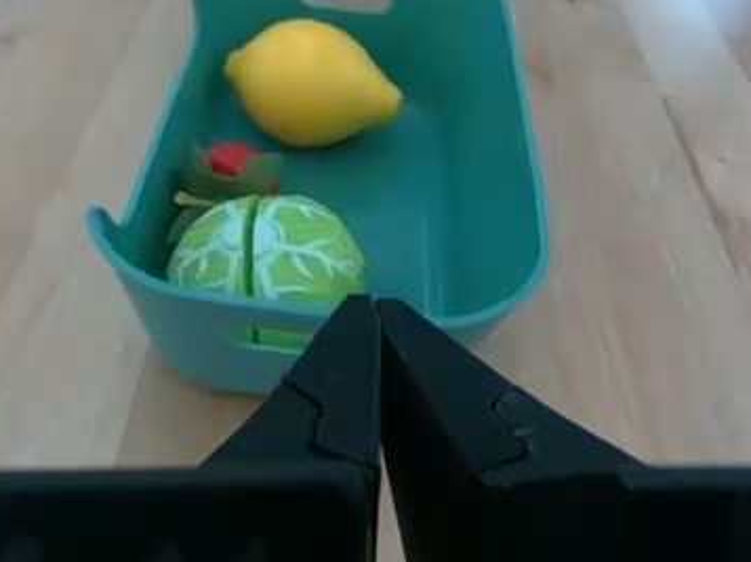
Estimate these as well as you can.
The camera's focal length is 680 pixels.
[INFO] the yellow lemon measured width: 4.6 cm
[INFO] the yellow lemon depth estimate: 22.7 cm
